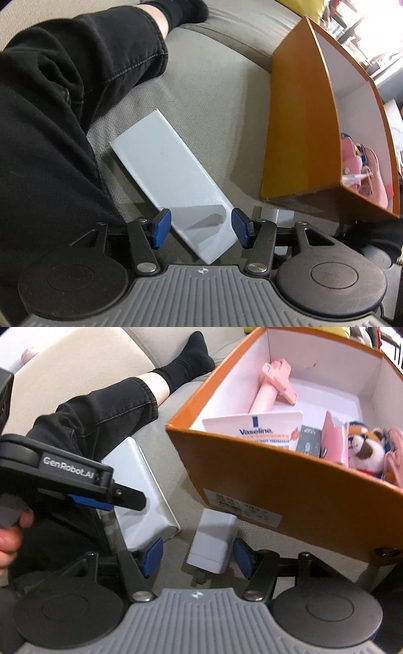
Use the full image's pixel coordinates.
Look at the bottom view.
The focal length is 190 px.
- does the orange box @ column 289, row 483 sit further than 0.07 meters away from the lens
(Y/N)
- Y.
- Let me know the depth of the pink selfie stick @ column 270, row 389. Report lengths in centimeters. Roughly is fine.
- 25 centimeters.
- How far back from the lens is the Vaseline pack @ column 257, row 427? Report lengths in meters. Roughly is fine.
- 0.11 meters.
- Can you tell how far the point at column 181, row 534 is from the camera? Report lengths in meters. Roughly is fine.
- 0.21 meters.
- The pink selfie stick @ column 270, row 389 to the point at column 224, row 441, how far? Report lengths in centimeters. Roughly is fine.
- 21 centimeters.
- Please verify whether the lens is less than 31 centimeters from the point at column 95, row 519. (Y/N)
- Y.
